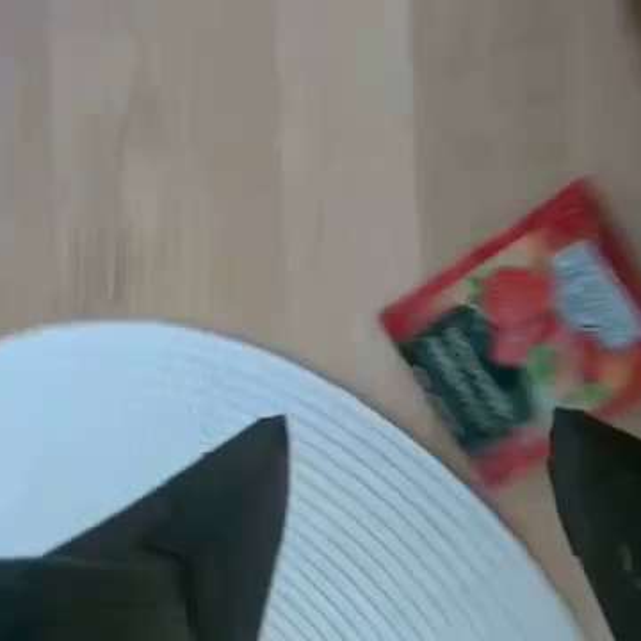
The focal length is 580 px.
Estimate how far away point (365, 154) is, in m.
0.194
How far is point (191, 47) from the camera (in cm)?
21.1
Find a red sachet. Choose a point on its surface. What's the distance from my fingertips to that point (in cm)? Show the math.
Where the fingertips would meet: pixel (414, 427), depth ≈ 11.0 cm
Red sachet: pixel (543, 349), depth ≈ 17.7 cm
Forward = object depth - fingertip depth = 17.7 - 11.0 = 6.7 cm
Right of the fingertips ≈ 4.6 cm
Down from the fingertips ≈ -1.2 cm
Straight-line distance = sqrt(forward^2 + right^2 + down^2) = sqrt(6.7^2 + 4.6^2 + (-1.2)^2) = 8.2 cm
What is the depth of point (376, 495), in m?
0.188
